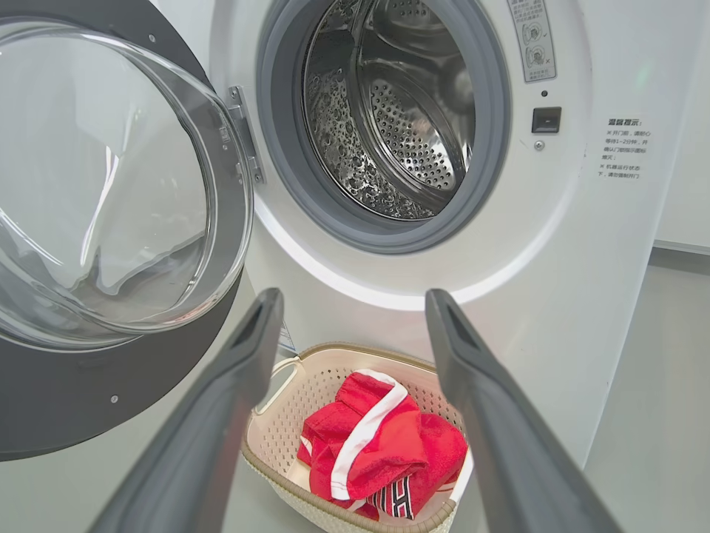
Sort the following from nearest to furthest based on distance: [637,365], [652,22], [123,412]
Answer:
[652,22]
[123,412]
[637,365]

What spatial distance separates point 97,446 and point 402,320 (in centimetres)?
60.0

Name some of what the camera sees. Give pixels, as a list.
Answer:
- steel drum [399,111]

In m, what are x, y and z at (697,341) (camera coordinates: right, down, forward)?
(0.597, 0.131, 0.644)

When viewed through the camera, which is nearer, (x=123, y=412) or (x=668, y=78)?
(x=668, y=78)

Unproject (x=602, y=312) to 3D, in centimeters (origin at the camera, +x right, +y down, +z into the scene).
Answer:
(22.5, 4.2, 34.1)

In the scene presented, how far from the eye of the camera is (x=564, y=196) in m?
0.316

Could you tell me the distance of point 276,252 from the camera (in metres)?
0.578

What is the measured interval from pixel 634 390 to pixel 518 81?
539 millimetres

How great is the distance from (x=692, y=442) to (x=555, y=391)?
0.876ft

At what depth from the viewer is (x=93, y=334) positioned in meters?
0.293

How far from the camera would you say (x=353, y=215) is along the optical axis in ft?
1.614

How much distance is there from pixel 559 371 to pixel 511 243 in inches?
6.02

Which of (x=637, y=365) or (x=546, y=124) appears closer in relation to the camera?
(x=546, y=124)

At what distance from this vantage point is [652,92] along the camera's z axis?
0.243 meters

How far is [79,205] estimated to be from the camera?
0.888 feet

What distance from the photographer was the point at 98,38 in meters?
0.267

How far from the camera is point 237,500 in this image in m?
0.511
